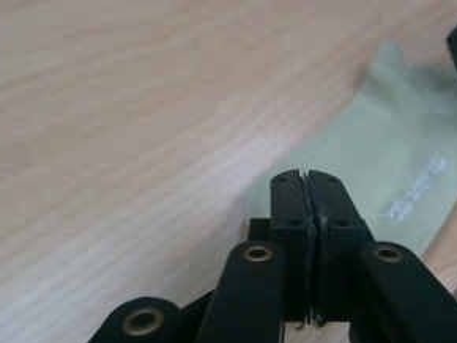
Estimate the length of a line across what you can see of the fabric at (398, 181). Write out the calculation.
Actual size ≈ 7.6 cm
Edge pixels: (334, 121), (442, 222)
Size in the image = √((442 - 334)² + (222 - 121)²) = 148 px
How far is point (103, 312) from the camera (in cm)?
12.2
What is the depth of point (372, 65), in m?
0.218
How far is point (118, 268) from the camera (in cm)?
13.1
